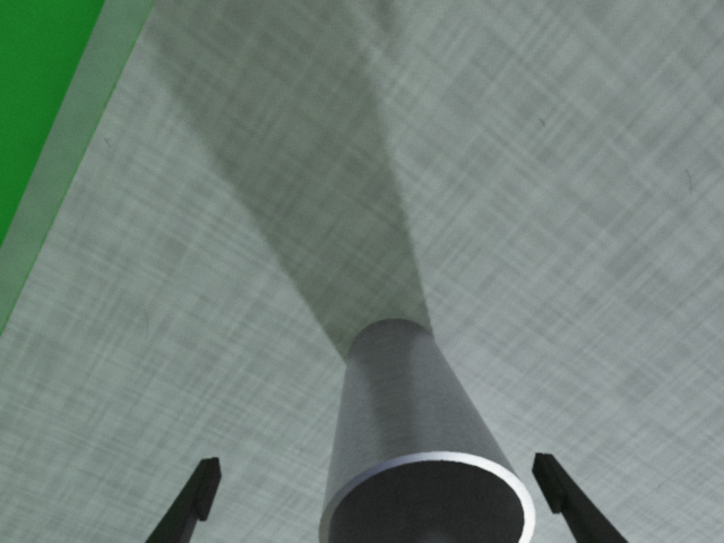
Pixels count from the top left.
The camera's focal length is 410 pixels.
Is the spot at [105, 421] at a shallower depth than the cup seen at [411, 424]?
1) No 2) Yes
1)
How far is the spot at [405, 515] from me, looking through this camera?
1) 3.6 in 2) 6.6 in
2)
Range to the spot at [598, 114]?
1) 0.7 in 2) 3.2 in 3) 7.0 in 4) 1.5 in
3)
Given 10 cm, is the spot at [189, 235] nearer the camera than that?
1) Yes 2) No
2)
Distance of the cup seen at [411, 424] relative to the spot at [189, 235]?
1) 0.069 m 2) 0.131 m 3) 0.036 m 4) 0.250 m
2)
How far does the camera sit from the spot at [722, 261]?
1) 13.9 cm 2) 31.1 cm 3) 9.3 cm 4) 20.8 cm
4)
